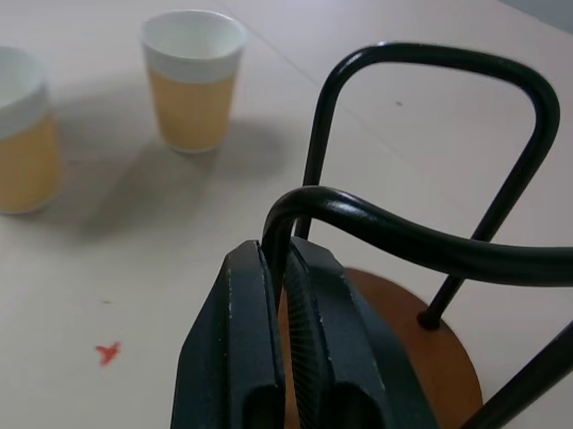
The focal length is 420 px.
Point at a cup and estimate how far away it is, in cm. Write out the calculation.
Position in the image: (193, 48)
Edges: (180, 152), (196, 11)
Apparent size = √((196 - 180)² + (152 - 11)²) = 142 px
Physical size ≈ 10.5 cm
Distance = focal length · physical size / apparent size = 420 · 10.5 / 142 = 31.1 cm
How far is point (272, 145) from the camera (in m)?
0.348
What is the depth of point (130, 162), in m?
0.322
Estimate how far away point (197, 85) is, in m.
0.285
